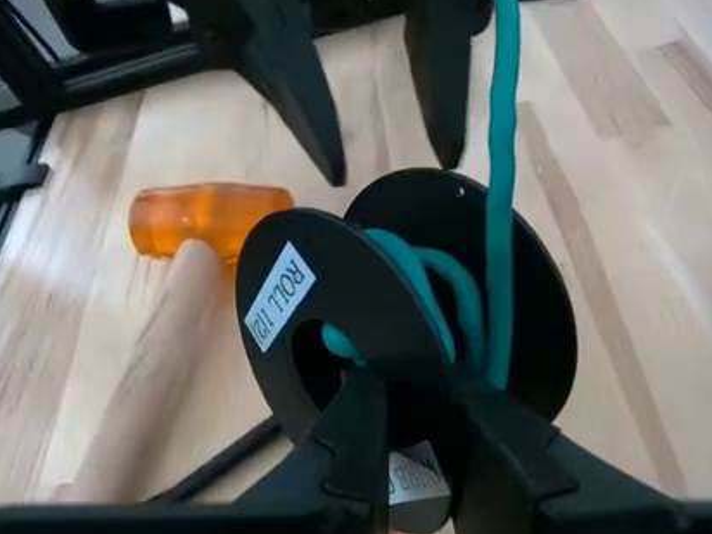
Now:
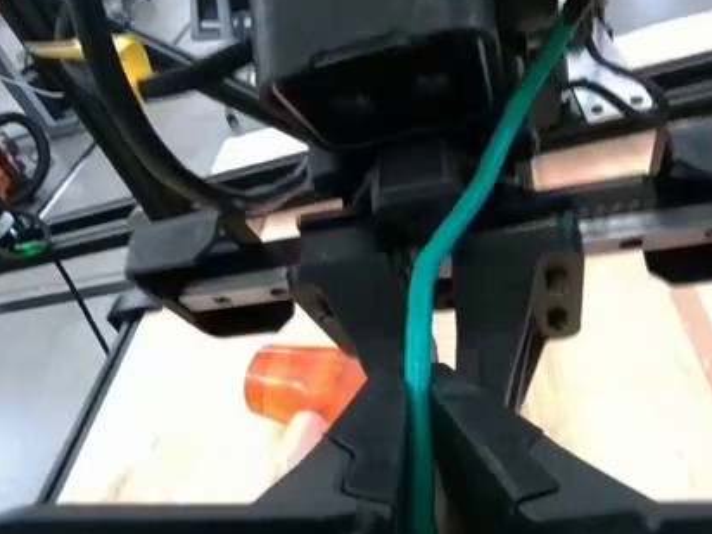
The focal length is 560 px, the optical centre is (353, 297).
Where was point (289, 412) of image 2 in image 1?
[176, 244]
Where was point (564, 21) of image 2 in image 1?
moved
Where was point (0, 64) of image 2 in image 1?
out of view
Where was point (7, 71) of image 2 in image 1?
out of view
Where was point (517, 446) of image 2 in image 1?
on the gripper
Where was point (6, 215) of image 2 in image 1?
out of view
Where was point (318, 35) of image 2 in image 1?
out of view
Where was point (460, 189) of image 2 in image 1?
out of view
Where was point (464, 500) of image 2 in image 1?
on the gripper
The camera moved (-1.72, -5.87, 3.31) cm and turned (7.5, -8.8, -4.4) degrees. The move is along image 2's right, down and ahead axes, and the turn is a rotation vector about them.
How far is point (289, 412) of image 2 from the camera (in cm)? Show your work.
In image 1: (176, 244)
Lens distortion: small
Without the rotation = (176, 244) rotated by (-7.5, 8.8, 4.4) degrees = (269, 308)
Shift in y = 308 - 412 = -104 px
Pixels from centre = 308 - 297 = 11 px
Depth = (focal length * move down - pixels from centre * move ahead) / shift = (560 * (-5.87) - 11 * 3.31) / (-104) = (-3287.2 - 36.41) / (-104) = -3323.61 / (-104) = 32.0 cm
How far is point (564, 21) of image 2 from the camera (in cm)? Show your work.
In image 1: it moved, so can't triangulate
Depth: about 12.3 cm
